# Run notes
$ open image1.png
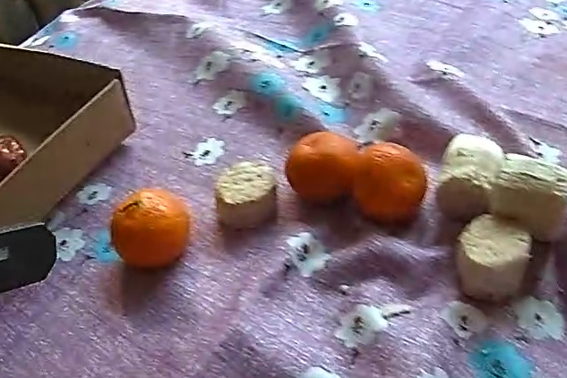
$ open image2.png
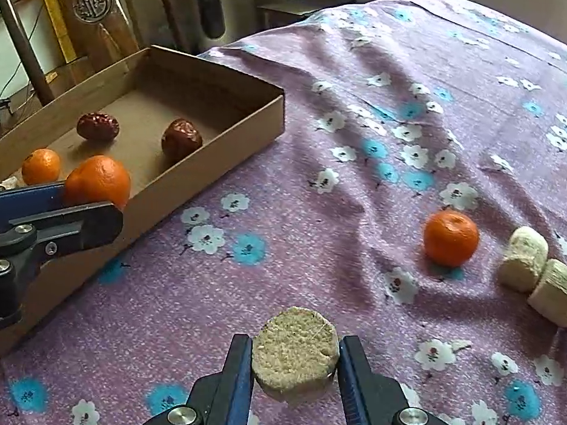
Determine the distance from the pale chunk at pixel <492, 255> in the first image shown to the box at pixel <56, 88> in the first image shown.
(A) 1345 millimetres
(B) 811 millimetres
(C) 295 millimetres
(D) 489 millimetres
(C)
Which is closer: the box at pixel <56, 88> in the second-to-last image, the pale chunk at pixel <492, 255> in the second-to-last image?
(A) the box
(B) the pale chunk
(B)
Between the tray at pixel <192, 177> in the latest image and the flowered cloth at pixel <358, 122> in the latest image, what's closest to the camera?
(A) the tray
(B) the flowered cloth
(A)
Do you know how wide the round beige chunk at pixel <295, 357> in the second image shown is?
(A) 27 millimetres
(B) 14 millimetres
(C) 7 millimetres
(A)
